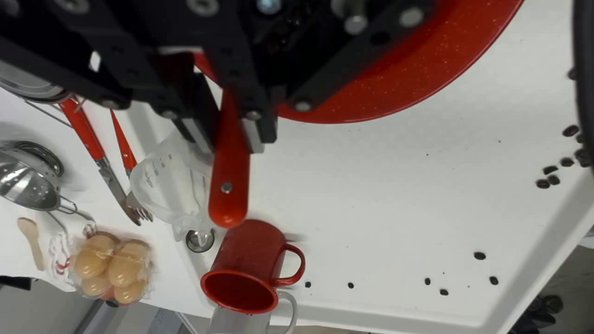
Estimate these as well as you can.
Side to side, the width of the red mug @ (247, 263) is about 0.082 m.
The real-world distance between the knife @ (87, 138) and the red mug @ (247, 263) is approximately 0.218 m.
